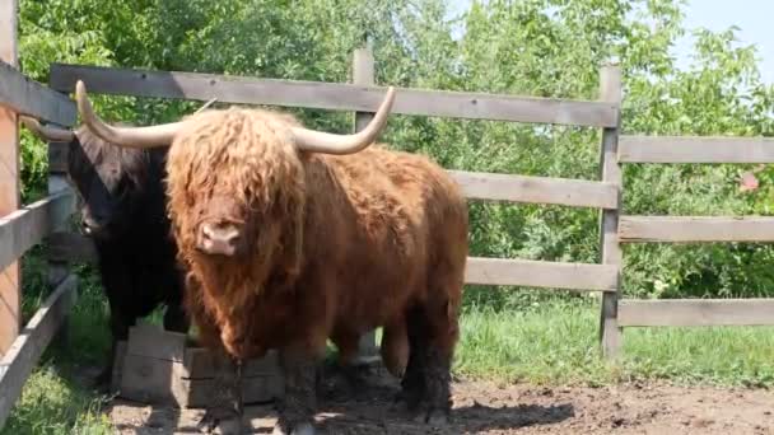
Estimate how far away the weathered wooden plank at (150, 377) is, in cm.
589.1
